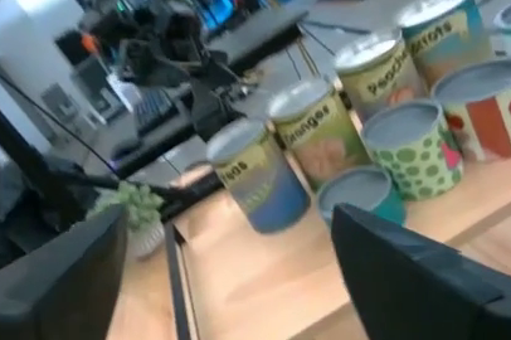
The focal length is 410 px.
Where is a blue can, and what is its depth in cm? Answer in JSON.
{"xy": [364, 189], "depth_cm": 33.0}
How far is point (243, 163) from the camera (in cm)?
36.8
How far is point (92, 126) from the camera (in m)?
5.12
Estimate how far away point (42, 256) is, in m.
0.07
